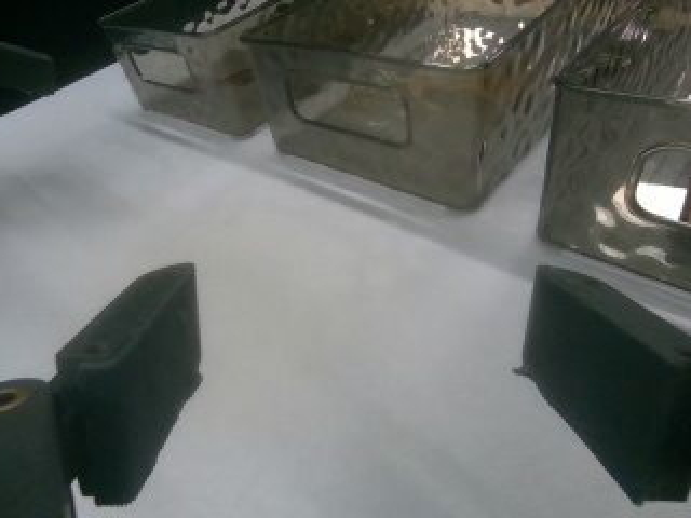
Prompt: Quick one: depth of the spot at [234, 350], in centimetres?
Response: Somewhere near 20.3 cm.

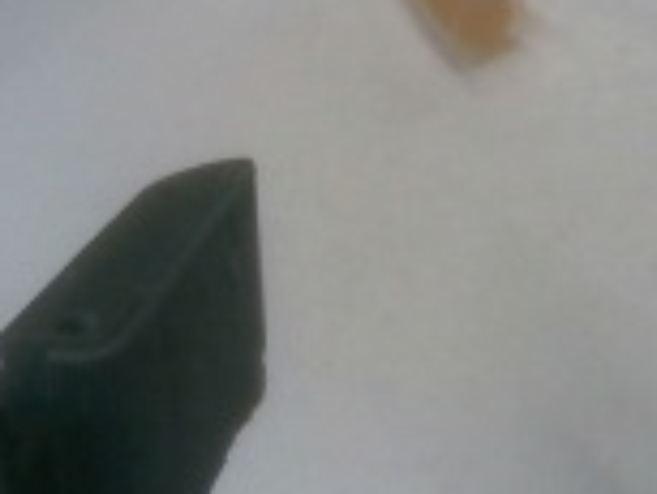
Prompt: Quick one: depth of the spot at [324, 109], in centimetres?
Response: Somewhere near 23.9 cm.

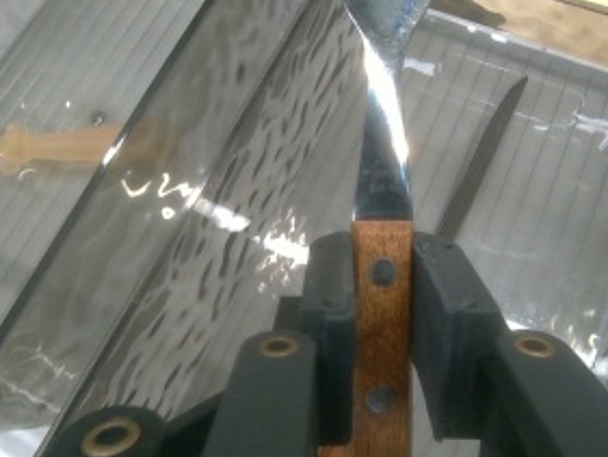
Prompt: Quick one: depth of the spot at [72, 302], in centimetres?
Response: Somewhere near 16.4 cm.

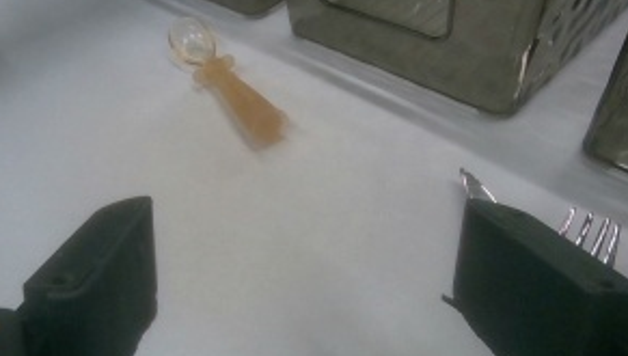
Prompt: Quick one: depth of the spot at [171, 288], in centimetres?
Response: Somewhere near 18.6 cm.

